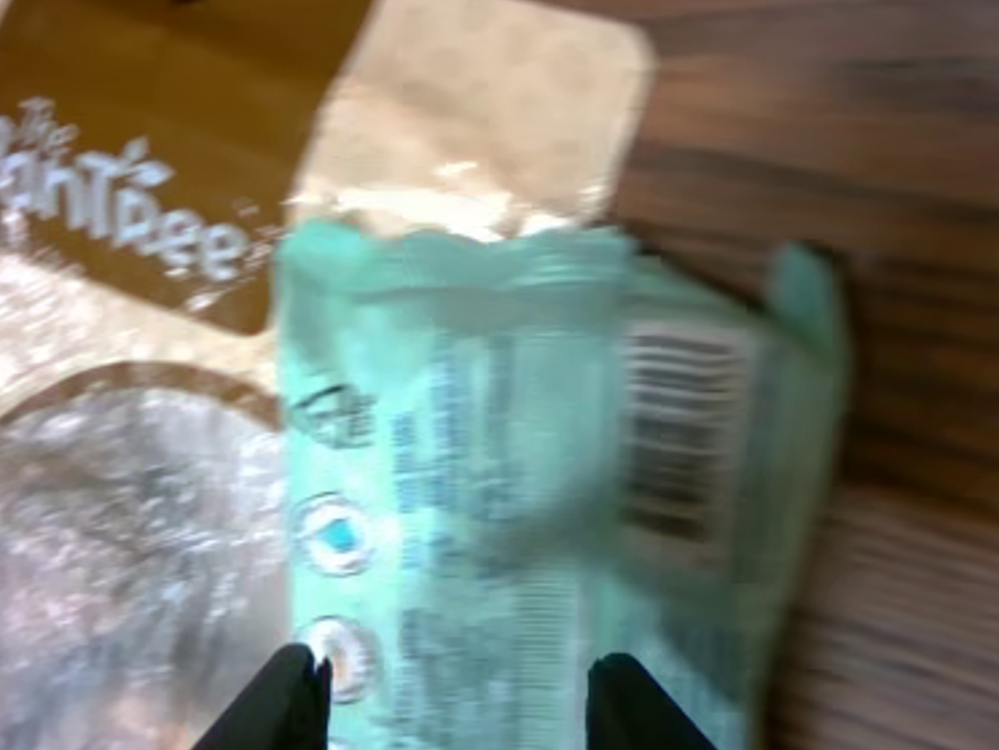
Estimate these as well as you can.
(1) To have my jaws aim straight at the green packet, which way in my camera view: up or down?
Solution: Up.
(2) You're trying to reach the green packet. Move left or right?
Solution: Right.
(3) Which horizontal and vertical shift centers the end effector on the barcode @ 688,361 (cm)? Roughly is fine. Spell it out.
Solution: Right: three centimetres and up: three centimetres.
